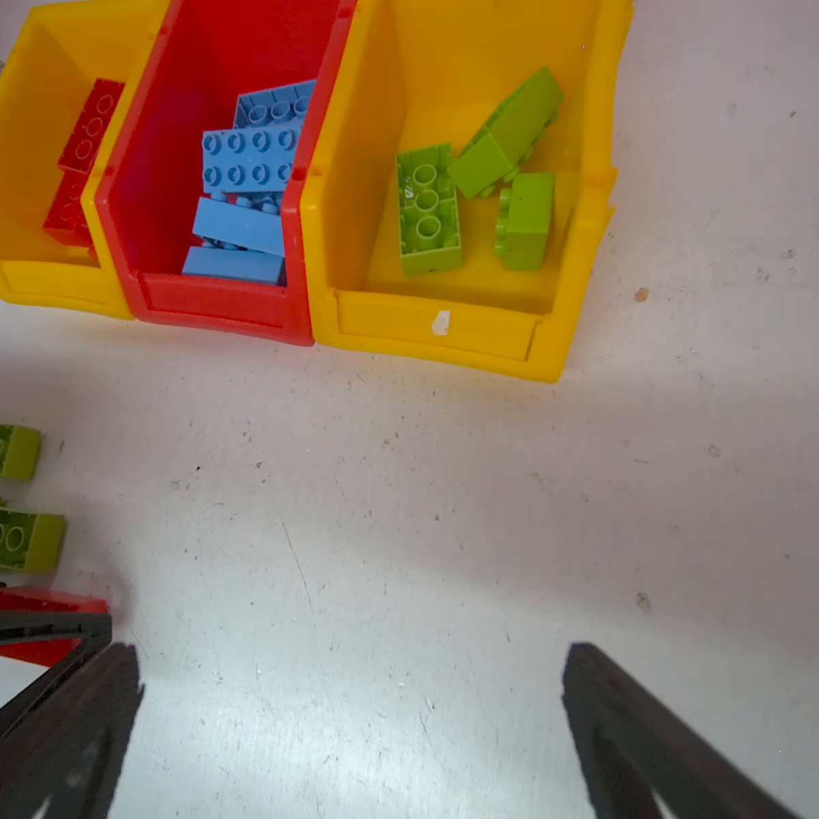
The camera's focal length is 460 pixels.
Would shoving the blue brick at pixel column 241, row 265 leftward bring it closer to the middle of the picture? no
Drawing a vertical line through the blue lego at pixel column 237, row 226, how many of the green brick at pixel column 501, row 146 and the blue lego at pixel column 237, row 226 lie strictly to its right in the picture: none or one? one
